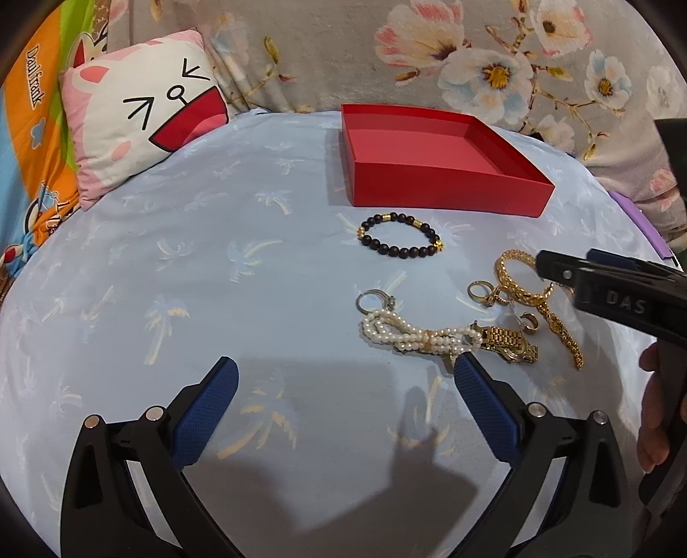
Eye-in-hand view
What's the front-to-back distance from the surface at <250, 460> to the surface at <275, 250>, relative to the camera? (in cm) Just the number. 10.1
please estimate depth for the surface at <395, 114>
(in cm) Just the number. 37.7
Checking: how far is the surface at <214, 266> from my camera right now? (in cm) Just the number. 18.9
